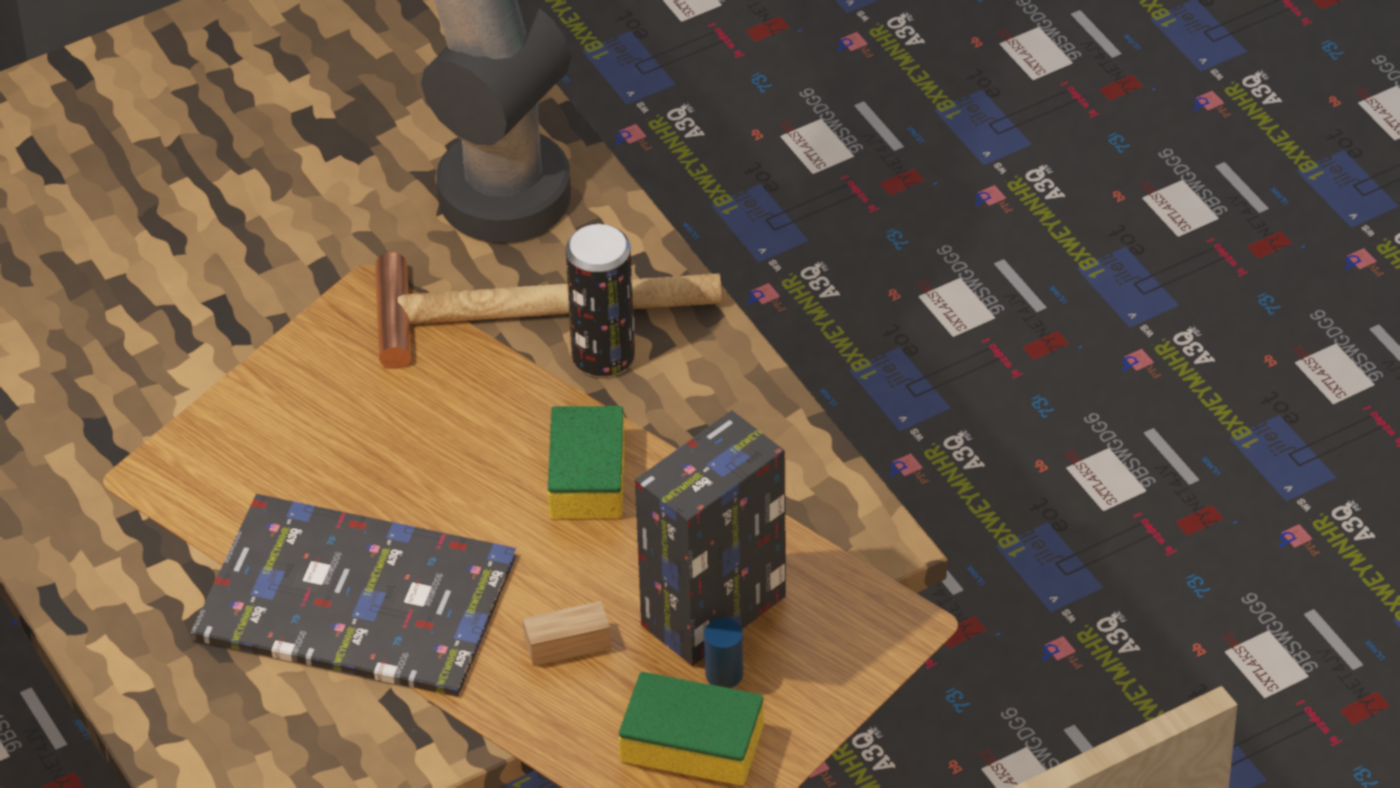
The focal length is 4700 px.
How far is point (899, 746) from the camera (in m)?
4.391
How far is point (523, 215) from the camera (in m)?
3.982
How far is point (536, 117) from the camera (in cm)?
395.9
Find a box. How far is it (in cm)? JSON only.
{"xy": [711, 534], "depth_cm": 359.1}
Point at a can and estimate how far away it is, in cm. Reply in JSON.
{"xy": [600, 300], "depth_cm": 382.4}
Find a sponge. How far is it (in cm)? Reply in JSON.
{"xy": [691, 728], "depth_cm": 359.5}
